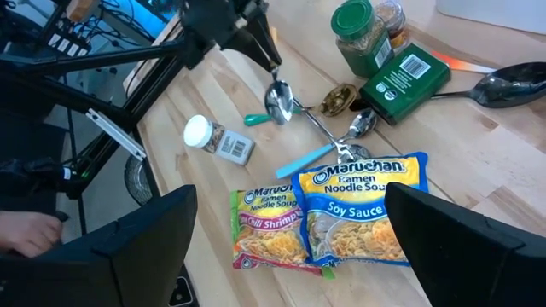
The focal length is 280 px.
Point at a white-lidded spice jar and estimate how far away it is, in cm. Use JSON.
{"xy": [207, 136], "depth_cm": 36.9}
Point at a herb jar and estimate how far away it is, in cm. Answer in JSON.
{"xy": [387, 15], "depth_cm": 32.1}
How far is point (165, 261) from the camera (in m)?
0.08
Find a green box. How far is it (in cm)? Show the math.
Position in the image: (412, 77)
Opposite edges: (388, 62), (422, 101)
Size in pixels = √((422 − 388)² + (101 − 62)²) = 52 px
Real size ≈ 6.2 cm
Depth = focal length × real size / size in pixels = 280 × 6.2 / 52 = 33.4 cm
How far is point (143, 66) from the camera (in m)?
0.71
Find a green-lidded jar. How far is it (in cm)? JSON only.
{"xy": [363, 43], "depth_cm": 29.6}
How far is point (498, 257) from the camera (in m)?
0.07
